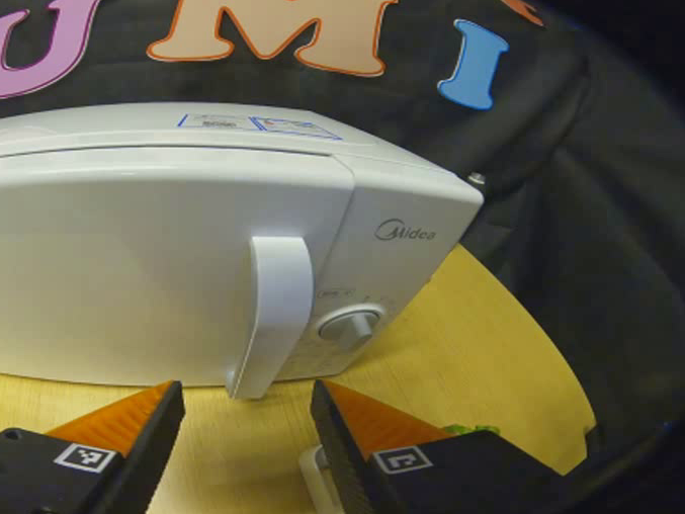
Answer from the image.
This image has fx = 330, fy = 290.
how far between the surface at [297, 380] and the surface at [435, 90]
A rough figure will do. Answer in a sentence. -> The vector from the surface at [297, 380] to the surface at [435, 90] has a length of 565 millimeters.
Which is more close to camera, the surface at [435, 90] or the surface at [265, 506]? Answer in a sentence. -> In the comparison between the surface at [435, 90] and the surface at [265, 506], the closer to the camera is the surface at [265, 506].
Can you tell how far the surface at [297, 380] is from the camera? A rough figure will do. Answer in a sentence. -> In this image, the depth of the surface at [297, 380] is roughly 271 millimeters.
